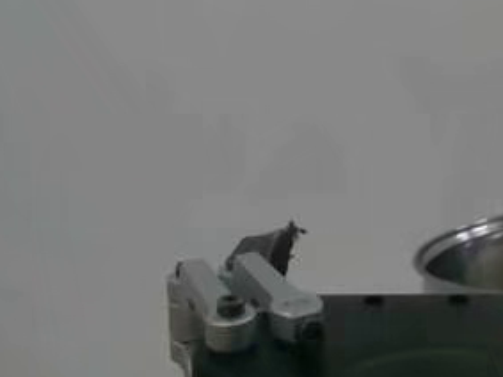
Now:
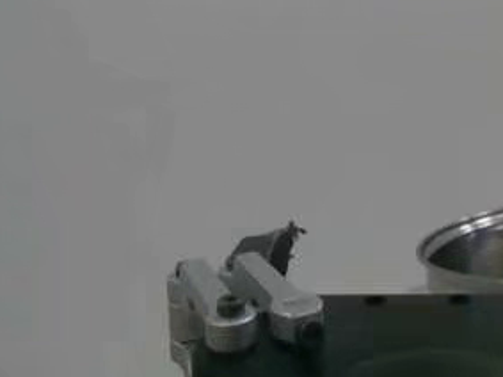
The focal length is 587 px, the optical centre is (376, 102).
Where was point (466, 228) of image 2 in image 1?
[463, 236]
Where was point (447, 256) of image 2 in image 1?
[443, 265]
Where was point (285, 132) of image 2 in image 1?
[284, 137]
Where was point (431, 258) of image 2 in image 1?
[427, 267]
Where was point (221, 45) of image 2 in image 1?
[222, 49]
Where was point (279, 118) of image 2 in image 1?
[279, 122]
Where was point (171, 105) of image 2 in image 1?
[171, 109]
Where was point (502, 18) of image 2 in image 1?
[502, 26]
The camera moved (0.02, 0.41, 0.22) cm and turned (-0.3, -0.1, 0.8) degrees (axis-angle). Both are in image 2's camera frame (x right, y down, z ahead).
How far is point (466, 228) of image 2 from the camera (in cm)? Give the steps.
Same point in image 1: (463, 236)
Lens distortion: small
Corrected for the turn = (463, 236) rotated by (0.3, 0.1, -0.8) degrees = (466, 232)
Parallax in y = 232 - 228 = 4 px, too small to triangulate
Depth: about 47.7 cm
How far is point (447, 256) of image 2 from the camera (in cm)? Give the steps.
Same point in image 1: (443, 265)
Lens distortion: small
Corrected for the turn = (443, 265) rotated by (0.3, 0.1, -0.8) degrees = (446, 261)
Parallax in y = 261 - 256 = 5 px, too small to triangulate
Depth: about 43.9 cm
